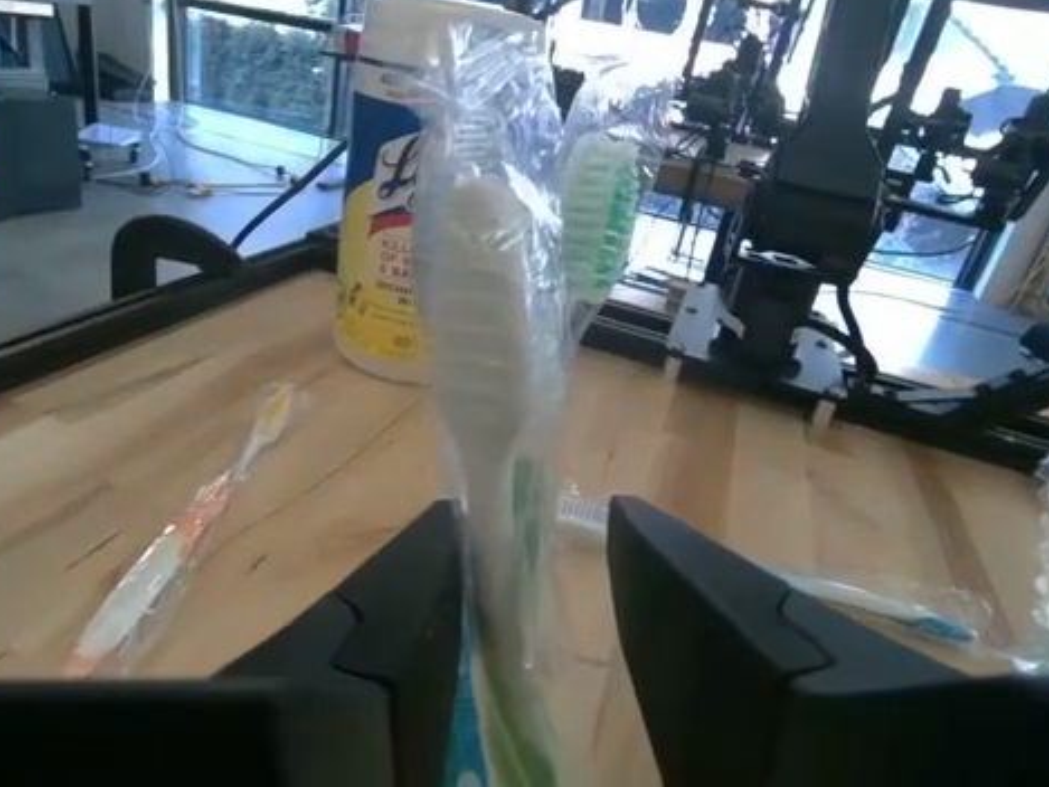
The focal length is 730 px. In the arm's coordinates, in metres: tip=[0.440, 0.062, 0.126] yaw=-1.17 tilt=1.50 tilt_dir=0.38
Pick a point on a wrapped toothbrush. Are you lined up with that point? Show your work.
Wrapped toothbrush: at (506, 385)
Spot straight below the gripper: (543, 517)
Error right in the image ≈ -0.009 m
Error up in the image ≈ 0.004 m
Image right, in the arm's axes = (cos(yaw), sin(yaw)) = (cos(-1.17), sin(-1.17)) = (0.390, -0.921)
Image up, in the arm's axes = (-sin(yaw), cos(yaw)) = (0.921, 0.390)
Move = error right × image right + error up × image up = -0.009 × (0.390, -0.921) + 0.004 × (0.921, 0.390) = (0.000, 0.010) m
Target = tip + move = (0.440, 0.062) + (0.000, 0.010) = (0.440, 0.072) m
Length of the move = √(0.000² + 0.010²) = 0.010 m
Lined up (within 0.02 m)? 0.010 < 0.02, so yes
